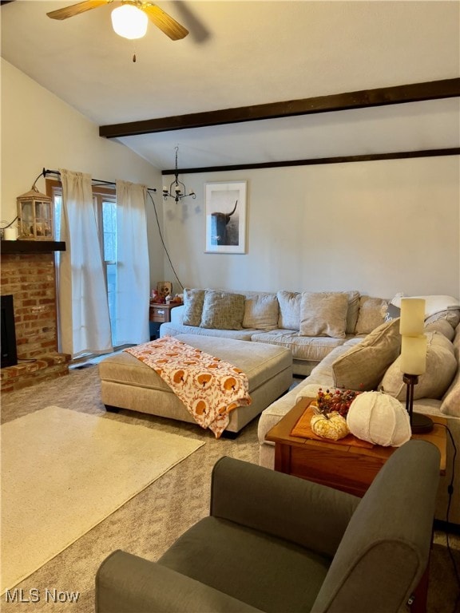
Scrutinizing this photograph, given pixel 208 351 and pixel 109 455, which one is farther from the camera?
pixel 208 351

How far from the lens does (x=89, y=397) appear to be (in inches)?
154

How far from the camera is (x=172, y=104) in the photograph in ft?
14.1

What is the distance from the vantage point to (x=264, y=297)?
17.1 feet

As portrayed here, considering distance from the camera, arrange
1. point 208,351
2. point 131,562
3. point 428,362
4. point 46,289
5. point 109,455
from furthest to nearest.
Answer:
point 46,289 > point 208,351 > point 109,455 > point 428,362 > point 131,562

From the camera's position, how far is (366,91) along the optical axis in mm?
3629

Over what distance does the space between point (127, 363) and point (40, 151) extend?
8.05 ft

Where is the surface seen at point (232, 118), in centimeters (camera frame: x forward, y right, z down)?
(423, 3, -180)

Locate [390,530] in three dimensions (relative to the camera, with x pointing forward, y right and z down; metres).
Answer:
(0.84, 0.30, 0.43)

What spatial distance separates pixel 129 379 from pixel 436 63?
3279 millimetres

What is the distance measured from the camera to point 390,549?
2.71 feet

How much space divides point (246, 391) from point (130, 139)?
12.0 ft

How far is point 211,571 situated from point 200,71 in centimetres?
371

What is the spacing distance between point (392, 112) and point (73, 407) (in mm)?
3873

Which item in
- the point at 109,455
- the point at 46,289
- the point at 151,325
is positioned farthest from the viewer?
the point at 151,325

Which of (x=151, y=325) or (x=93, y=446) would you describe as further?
(x=151, y=325)

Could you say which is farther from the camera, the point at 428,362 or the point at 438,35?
the point at 438,35

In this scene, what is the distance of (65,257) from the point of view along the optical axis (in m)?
4.65

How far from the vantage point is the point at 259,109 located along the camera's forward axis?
410 cm

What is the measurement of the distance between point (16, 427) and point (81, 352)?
170cm

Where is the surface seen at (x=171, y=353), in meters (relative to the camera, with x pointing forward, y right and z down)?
(3.59, -0.48, 0.38)

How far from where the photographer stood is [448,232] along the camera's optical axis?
463 cm

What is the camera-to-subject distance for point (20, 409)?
11.9ft
